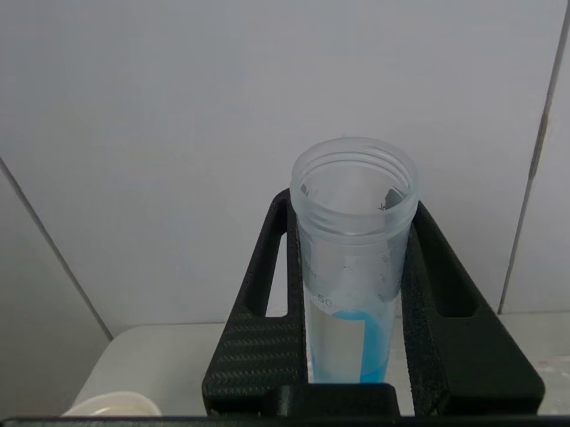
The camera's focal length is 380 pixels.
the surface at (534, 32) or the surface at (566, 357) nearer to camera
Answer in a sentence. It looks like the surface at (534, 32) is nearer.
Checking: how far is the surface at (97, 93) from my camera right now? Tell me briefly. Around 27.5 centimetres.
Are the camera and the surface at (519, 249) separated by more than 20 centimetres? Return a boolean. true
How far does the surface at (509, 70) lie from the point of view of this shot? Answer in a sentence. It's roughly 22.7 centimetres from the lens.
